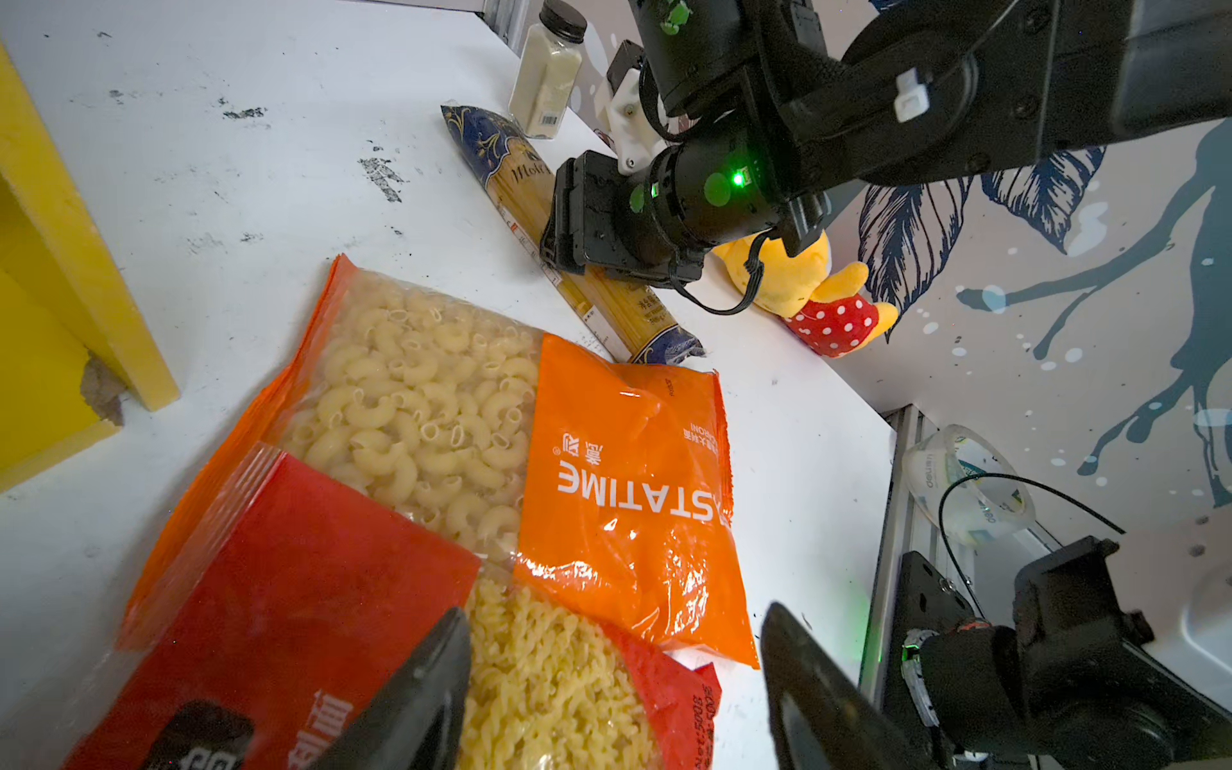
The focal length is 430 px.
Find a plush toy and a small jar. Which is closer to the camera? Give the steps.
Plush toy: pixel (819, 303), depth ≈ 44.9 cm
Small jar: pixel (549, 68), depth ≈ 40.1 cm
Depths: 40.1 < 44.9
Closer: small jar
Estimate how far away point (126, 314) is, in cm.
15.7
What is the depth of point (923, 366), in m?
0.512
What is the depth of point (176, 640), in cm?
14.2
